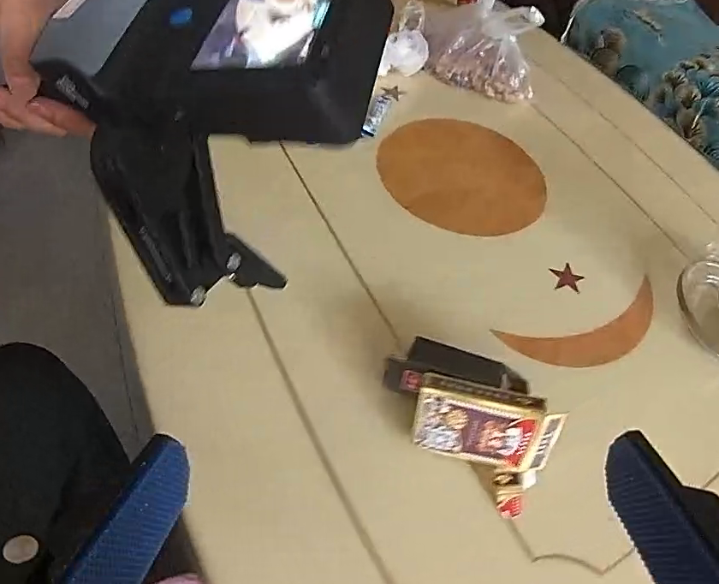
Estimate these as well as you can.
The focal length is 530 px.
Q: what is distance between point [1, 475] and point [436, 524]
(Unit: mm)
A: Around 367 mm.
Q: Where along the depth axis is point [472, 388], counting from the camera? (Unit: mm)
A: The camera is 353 mm from point [472, 388].
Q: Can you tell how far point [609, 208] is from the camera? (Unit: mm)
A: Around 563 mm.
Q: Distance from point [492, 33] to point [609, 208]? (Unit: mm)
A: My estimate is 297 mm.
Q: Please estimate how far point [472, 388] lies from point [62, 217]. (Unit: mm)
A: It's about 1195 mm.
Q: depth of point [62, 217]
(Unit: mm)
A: The depth is 1174 mm.
